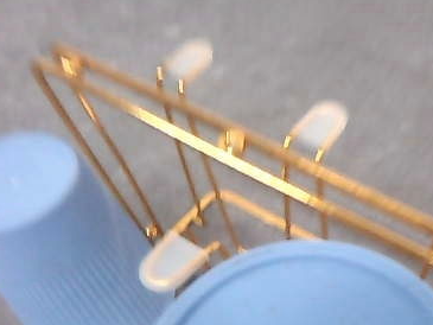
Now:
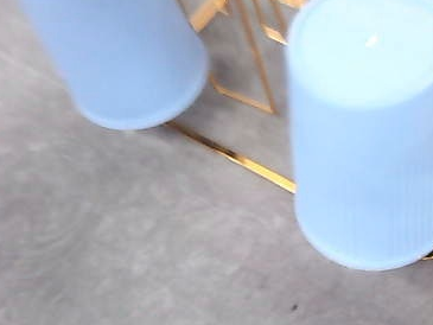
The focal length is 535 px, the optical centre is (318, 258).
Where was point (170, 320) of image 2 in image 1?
out of view
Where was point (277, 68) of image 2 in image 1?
hidden
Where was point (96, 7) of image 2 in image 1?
[55, 279]
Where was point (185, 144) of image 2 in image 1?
out of view
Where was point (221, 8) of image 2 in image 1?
[196, 216]
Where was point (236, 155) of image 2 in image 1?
out of view
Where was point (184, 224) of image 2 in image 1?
out of view
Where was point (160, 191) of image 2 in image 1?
out of view
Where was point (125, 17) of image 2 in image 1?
[85, 283]
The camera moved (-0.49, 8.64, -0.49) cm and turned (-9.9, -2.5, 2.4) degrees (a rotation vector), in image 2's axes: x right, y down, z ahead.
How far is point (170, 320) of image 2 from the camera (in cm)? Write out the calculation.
In image 1: out of view, so can't triangulate
Depth by eye ≈ 30.7 cm
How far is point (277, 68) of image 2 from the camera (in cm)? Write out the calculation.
In image 1: hidden, so can't triangulate
Depth by eye ≈ 36.6 cm
